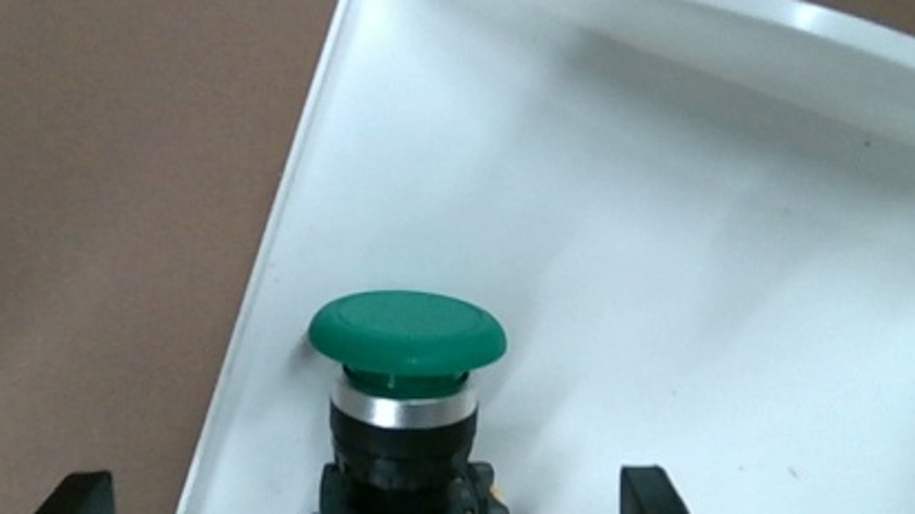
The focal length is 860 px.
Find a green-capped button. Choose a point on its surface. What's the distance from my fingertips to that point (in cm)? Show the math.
Where the fingertips would meet: pixel (367, 484), depth ≈ 16.4 cm
Green-capped button: pixel (406, 344), depth ≈ 18.4 cm
Forward = object depth - fingertip depth = 18.4 - 16.4 = 2.0 cm
Right of the fingertips ≈ 0.7 cm
Down from the fingertips ≈ -2.3 cm
Distance = √(forward² + right² + down²) = √(2.0² + 0.7² + (-2.3)²) = 3.1 cm
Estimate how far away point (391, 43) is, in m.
0.203
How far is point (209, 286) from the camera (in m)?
0.267
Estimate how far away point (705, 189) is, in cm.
21.0
